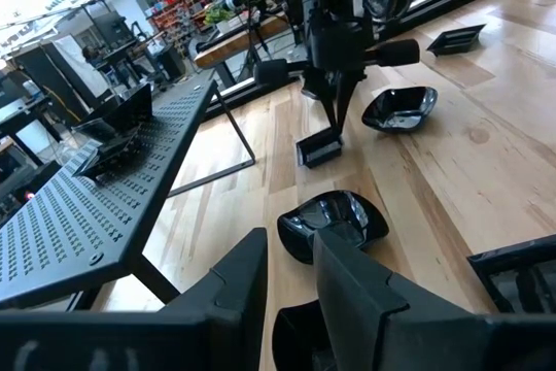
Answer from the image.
Centering the tool tip on the small square plate at <317, 153> calls for a sideways translation of 2.2 in to the right.
The small square plate at <317, 153> is at a depth of 17.1 in.
